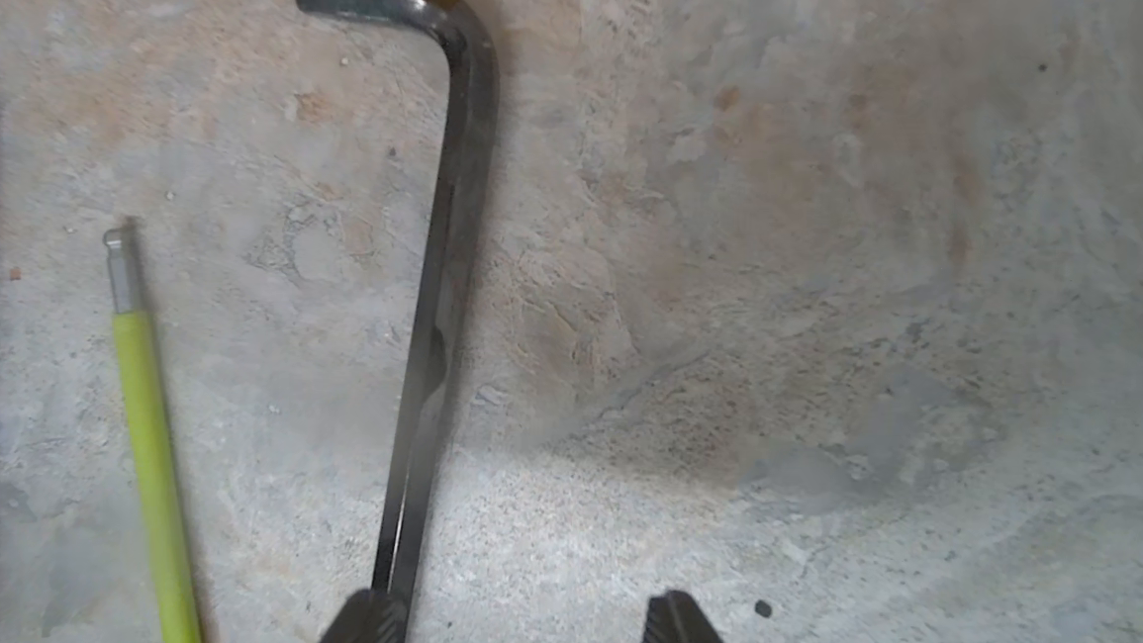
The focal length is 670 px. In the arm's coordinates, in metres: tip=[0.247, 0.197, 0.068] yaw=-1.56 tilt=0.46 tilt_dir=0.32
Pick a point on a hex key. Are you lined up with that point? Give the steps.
Hex key: at (449, 229)
Where the gripper would land: (564, 464)
Offset right in the image ≈ -0.025 m
Offset up in the image ≈ 0.050 m
Image right, in the arm's axes = (cos(yaw), sin(yaw)) = (cos(-1.56), sin(-1.56)) = (0.011, -1.000)
Image up, in the arm's axes = (-sin(yaw), cos(yaw)) = (1.000, 0.011)
Move = offset right × image right + offset up × image up = -0.025 × (0.011, -1.000) + 0.050 × (1.000, 0.011) = (0.050, 0.026) m
New position = tip + move = (0.247, 0.197) + (0.050, 0.026) = (0.297, 0.223) m
Length of the move = √(0.050² + 0.026²) = 0.056 m
Lined up (within 0.02 m)? 0.056 ≥ 0.02, so no
